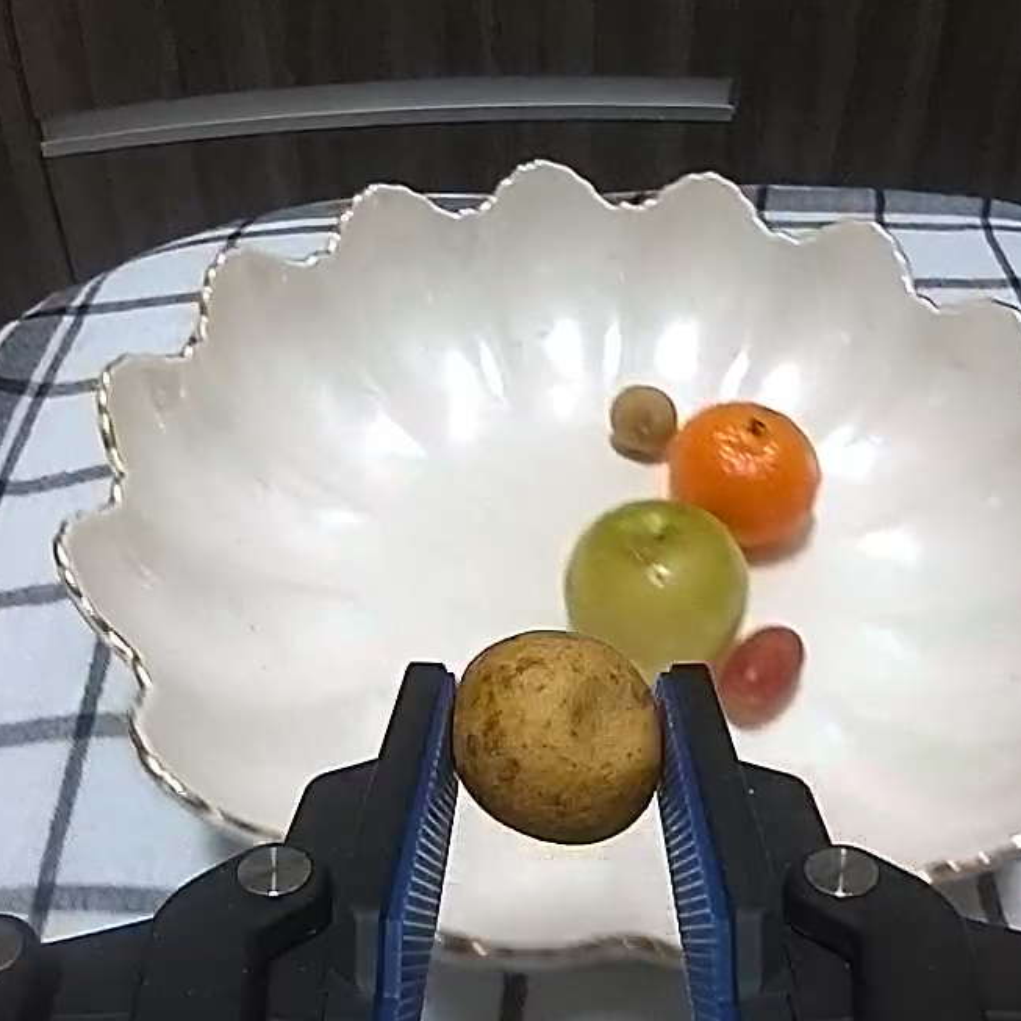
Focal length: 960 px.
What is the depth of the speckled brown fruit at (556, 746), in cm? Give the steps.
Real size ≈ 2.5 cm
Opposite edges: (551, 843), (563, 632)
Apparent size = sqrt((563 - 551)^2 + (843 - 632)^2) = 211 px
Distance from the camera = focal length * real size / apparent size = 960 * 2.5 / 211 = 11.4 cm
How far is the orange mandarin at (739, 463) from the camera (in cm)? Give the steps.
Real size ≈ 4.9 cm
Opposite edges: (684, 419), (811, 521)
Apparent size = sqrt((811 - 684)^2 + (521 - 419)^2) = 163 px
Distance from the camera = focal length * real size / apparent size = 960 * 4.9 / 163 = 28.9 cm
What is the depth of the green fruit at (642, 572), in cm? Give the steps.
Real size ≈ 4.6 cm
Opposite edges: (583, 533), (737, 635)
Apparent size = sqrt((737 - 583)^2 + (635 - 533)^2) = 185 px
Distance from the camera = focal length * real size / apparent size = 960 * 4.6 / 185 = 23.9 cm
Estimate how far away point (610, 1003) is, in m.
0.192
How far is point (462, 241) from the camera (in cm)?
33.4
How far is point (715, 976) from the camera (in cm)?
7.2
